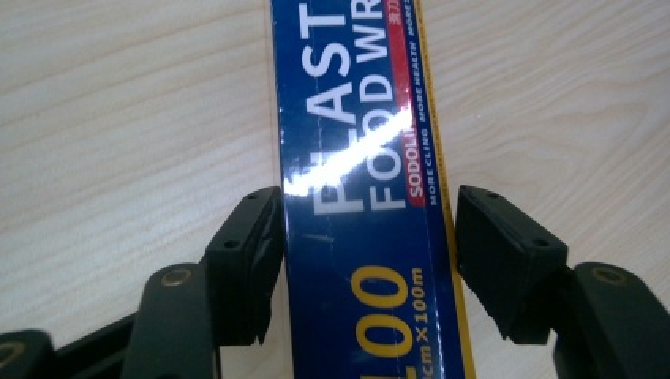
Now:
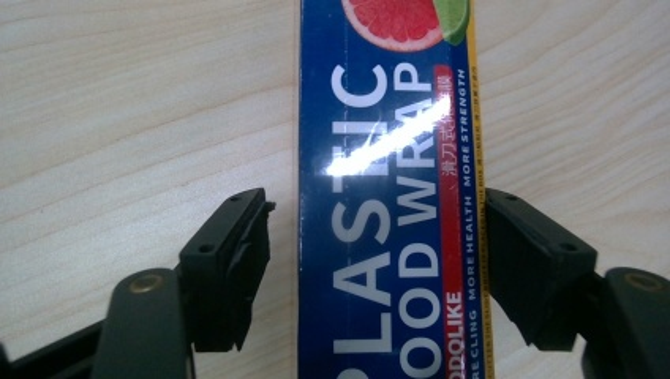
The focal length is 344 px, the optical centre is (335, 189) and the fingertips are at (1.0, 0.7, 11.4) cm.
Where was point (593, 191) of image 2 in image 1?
[533, 97]
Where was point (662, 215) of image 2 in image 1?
[593, 116]
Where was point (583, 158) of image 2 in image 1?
[522, 70]
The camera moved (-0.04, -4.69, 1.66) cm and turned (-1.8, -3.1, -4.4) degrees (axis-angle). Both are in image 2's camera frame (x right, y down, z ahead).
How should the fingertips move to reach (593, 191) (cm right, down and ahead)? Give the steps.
Same point in image 1: (533, 97)
Lens distortion: small
With the camera's turn undone = (533, 97) rotated by (1.8, 3.1, 4.4) degrees = (568, 99)
Shift in y = 99 - 191 = -92 px
Pixels from centre = 99 - 189 = -90 px
Depth = (focal length * move down - pixels from centre * move ahead) / shift = (344 * (-4.69) - (-90) * 1.66) / (-92) = (-1613.36 - (-149.4)) / (-92) = -1463.96 / (-92) = 15.9 cm
Right of the camera: about 12.1 cm
Down from the camera: about 0.1 cm
From the fingertips = (right, down, depth) - fingertips = (12.1, 0.1, 15.9) - (1.0, 0.7, 11.4) = (11.1, -0.6, 4.5) cm
Between the fingers? no
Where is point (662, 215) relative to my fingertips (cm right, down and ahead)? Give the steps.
Same point in image 1: (593, 116)
Lens distortion: small
With the camera's turn undone = (593, 116) rotated by (1.8, 3.1, 4.4) degrees = (631, 123)
Shift in y = 123 - 215 = -92 px
Pixels from centre = 123 - 189 = -66 px
Depth = (focal length * move down - pixels from centre * move ahead) / shift = (344 * (-4.69) - (-66) * 1.66) / (-92) = (-1613.36 - (-109.56)) / (-92) = -1503.8 / (-92) = 16.3 cm
Right of the camera: about 15.7 cm
Down from the camera: about 1.2 cm
From the fingertips = (right, down, depth) - fingertips = (15.7, 1.2, 16.3) - (1.0, 0.7, 11.4) = (14.7, 0.5, 4.9) cm
Between the fingers? no
